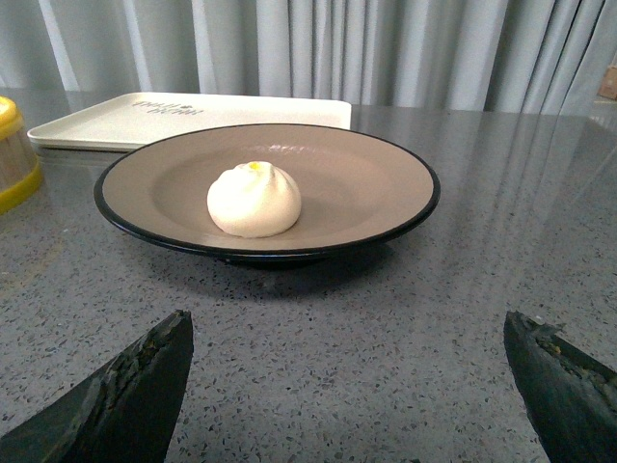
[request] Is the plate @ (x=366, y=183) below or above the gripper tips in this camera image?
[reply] Above.
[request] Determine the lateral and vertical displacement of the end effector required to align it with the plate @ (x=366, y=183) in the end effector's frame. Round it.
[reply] Right: 4 cm, down: 4 cm.
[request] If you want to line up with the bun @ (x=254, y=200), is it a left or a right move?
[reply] Left.
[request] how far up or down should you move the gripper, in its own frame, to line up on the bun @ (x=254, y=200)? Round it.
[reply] Down: 2 cm.
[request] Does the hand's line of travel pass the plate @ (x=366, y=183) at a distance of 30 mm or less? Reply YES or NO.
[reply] NO.
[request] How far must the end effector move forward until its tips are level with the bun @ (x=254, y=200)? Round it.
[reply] 12 cm.
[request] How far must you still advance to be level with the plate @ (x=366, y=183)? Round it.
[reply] 20 cm.
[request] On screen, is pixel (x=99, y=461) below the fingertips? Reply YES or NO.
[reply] YES.
